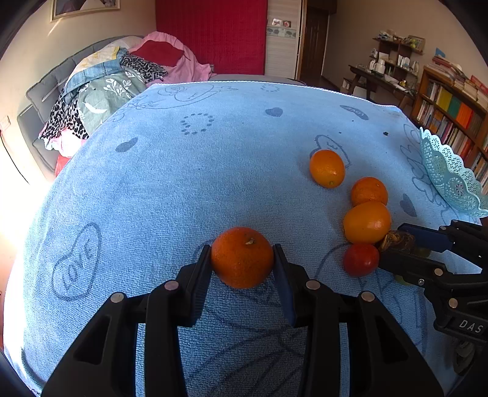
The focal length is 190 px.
with the tangerine as reference, is the blue towel at pixel (182, 189) up or down in the image
Up
Looking at the gripper camera image, is the tangerine narrower than 80 millimeters? Answer yes or no.
Yes
Quick one: is the blue towel at pixel (182, 189) farther from the lens than the tangerine, or closer?
Farther
